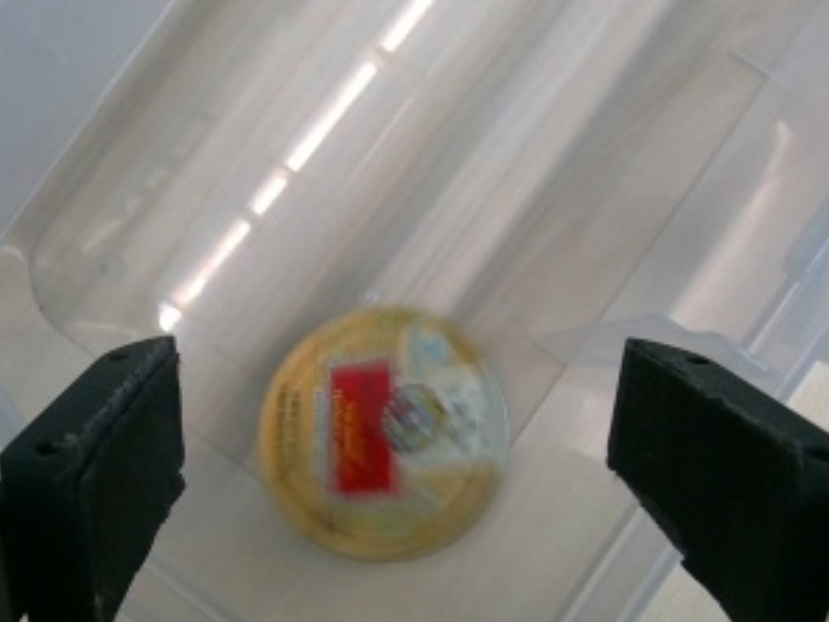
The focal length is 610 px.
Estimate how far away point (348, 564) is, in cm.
20.4
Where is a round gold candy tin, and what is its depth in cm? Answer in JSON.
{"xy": [382, 432], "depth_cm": 19.0}
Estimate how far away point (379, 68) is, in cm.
21.1
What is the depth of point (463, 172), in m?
0.209
